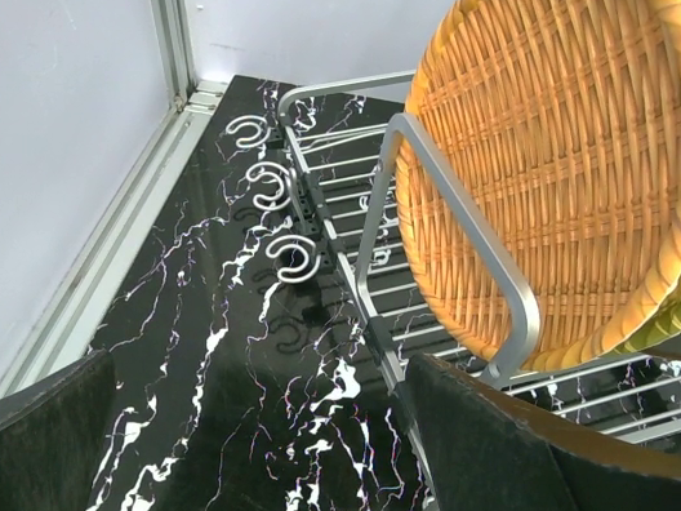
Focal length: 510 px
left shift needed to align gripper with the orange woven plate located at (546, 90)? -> No.
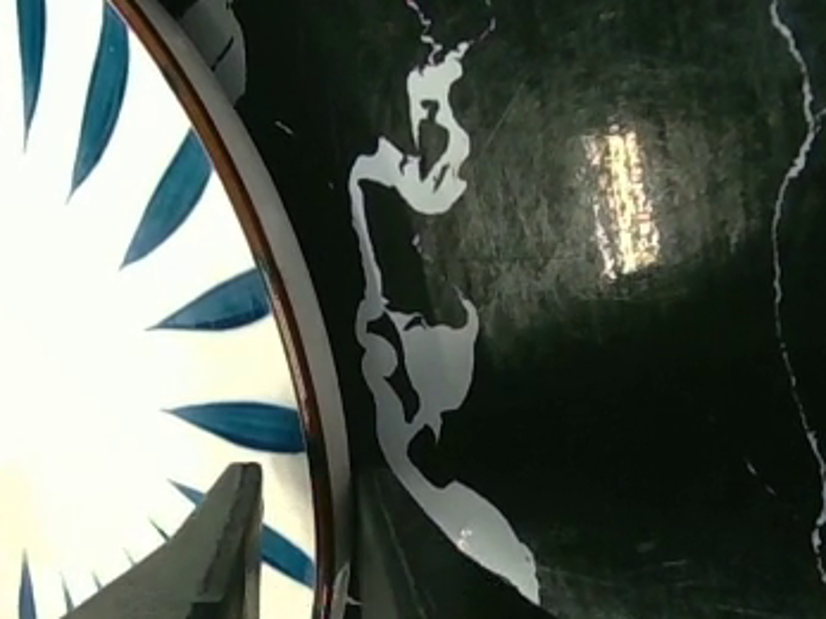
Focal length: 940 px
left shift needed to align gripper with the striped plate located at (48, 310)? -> Yes.
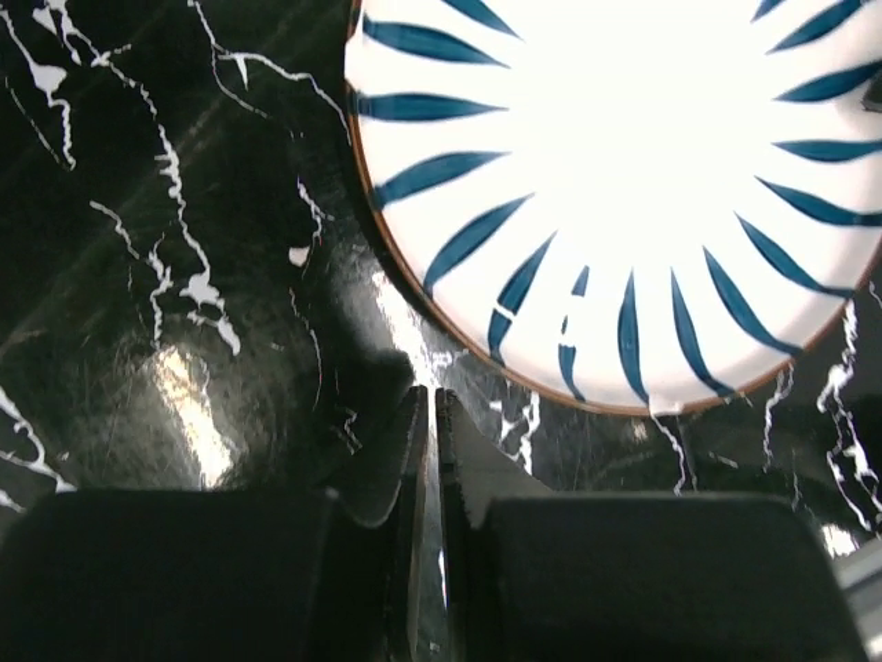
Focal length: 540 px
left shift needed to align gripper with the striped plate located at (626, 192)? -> No.
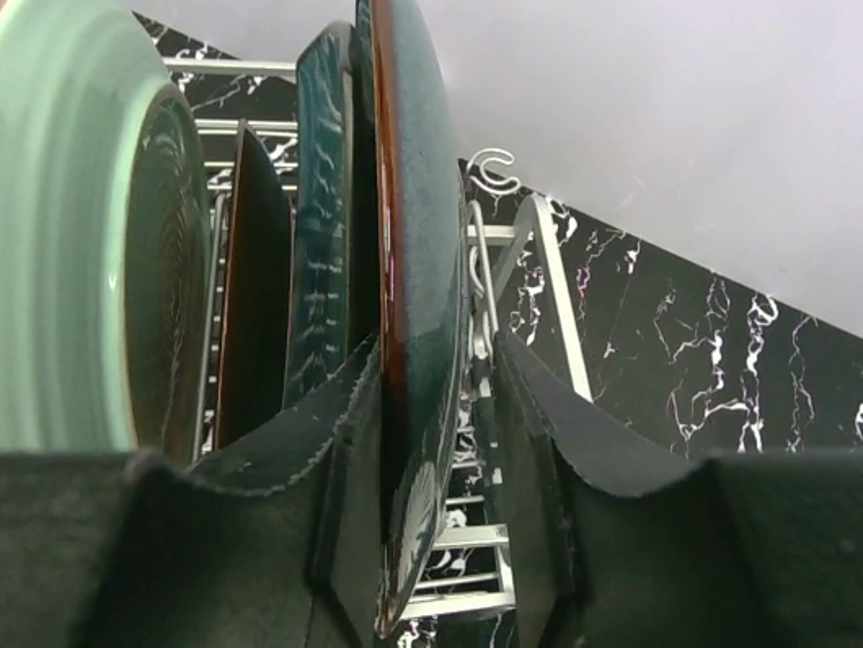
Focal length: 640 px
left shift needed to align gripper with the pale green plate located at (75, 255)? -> Yes.
